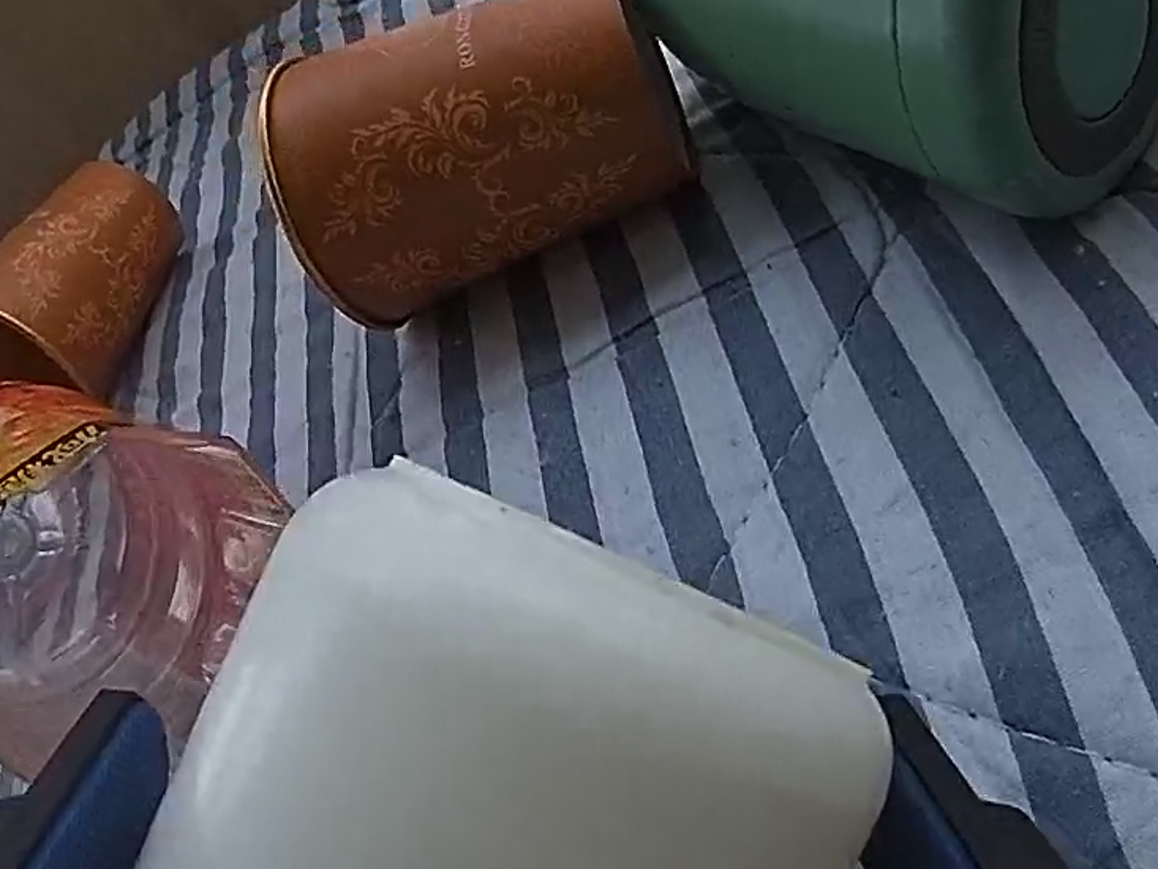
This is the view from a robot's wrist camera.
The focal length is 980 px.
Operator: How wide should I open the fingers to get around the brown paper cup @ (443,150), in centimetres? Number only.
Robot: 5.8
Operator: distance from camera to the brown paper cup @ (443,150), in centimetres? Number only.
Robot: 20.0
